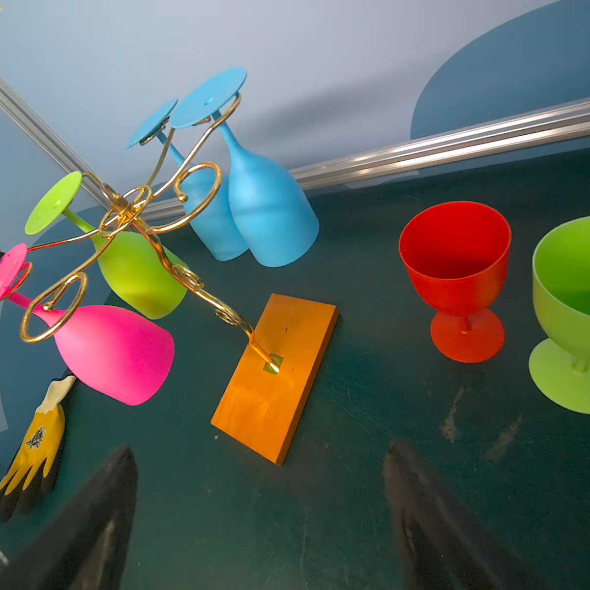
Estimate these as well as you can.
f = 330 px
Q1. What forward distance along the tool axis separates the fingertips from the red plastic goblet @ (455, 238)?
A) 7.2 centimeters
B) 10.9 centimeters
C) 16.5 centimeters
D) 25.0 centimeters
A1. D)

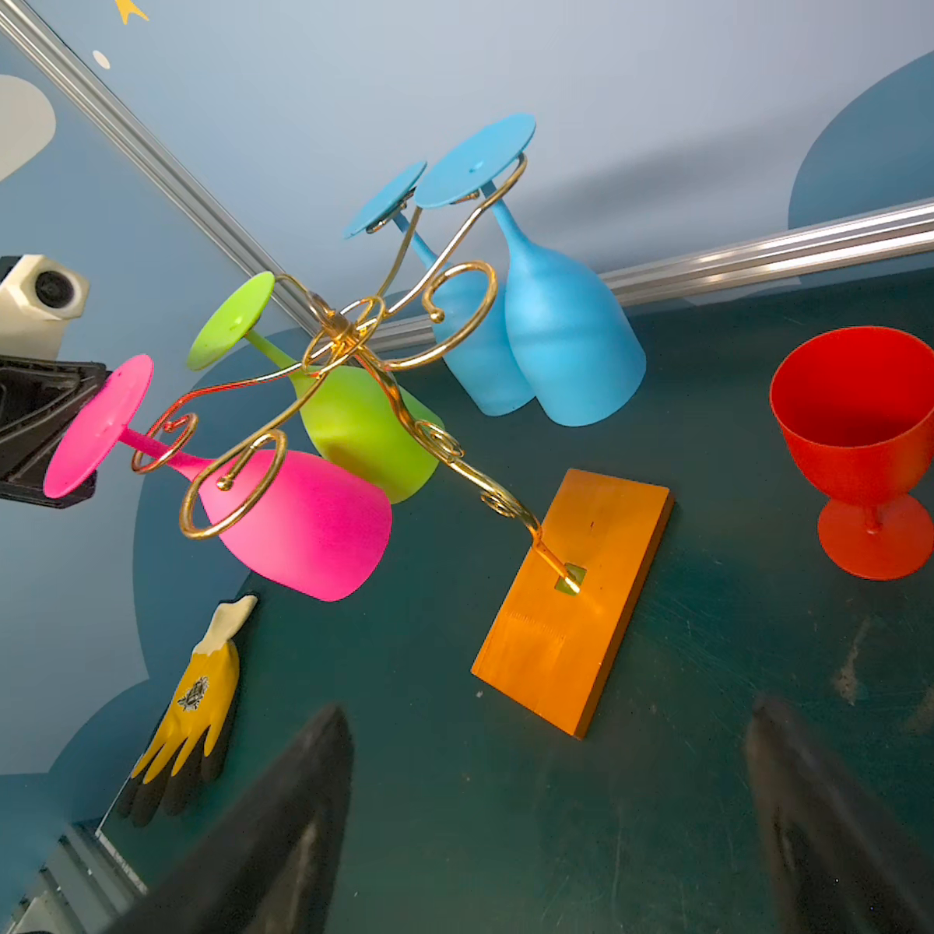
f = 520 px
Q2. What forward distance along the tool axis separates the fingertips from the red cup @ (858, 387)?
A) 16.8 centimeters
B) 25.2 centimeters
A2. B)

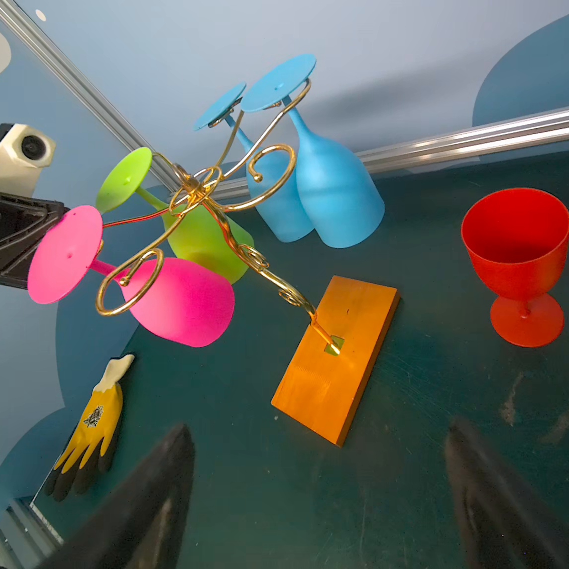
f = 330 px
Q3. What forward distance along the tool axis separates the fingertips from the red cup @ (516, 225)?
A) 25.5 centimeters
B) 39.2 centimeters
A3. A)

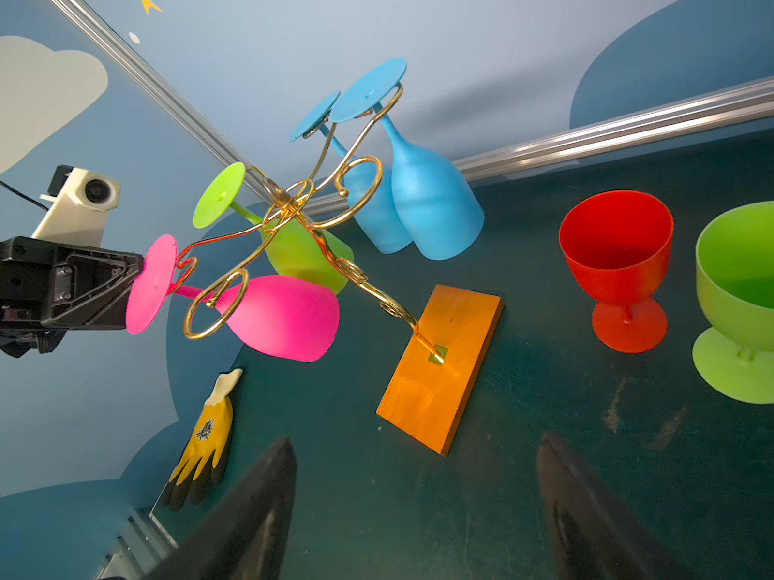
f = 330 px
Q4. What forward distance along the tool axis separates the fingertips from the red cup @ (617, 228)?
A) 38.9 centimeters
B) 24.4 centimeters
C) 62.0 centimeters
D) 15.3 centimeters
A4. B)

